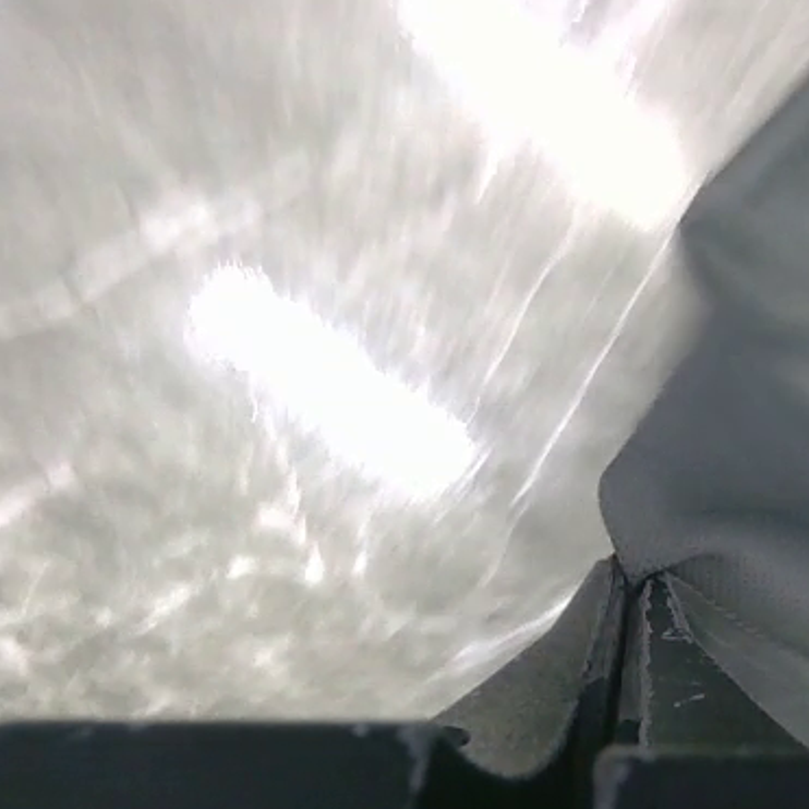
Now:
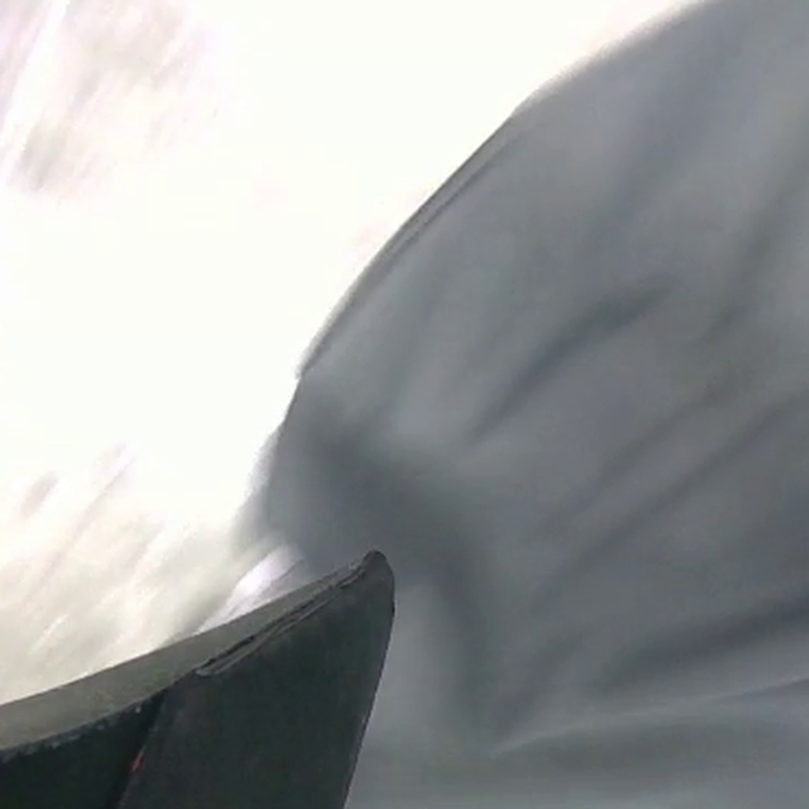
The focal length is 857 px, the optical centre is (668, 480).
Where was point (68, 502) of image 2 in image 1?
[475, 193]
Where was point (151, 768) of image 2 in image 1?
on the gripper
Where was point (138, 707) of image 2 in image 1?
on the gripper
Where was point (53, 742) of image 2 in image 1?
on the gripper
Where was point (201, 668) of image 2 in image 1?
on the gripper
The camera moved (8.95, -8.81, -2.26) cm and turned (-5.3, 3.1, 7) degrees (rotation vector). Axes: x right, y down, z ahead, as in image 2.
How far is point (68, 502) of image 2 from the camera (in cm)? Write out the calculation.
Same point in image 1: (475, 193)
Lens distortion: too large to triangulate
Estimated depth ≈ 22.1 cm
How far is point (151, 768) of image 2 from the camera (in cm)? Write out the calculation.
Same point in image 1: it moves with the camera, so can't triangulate
Estimated depth ≈ 8.1 cm
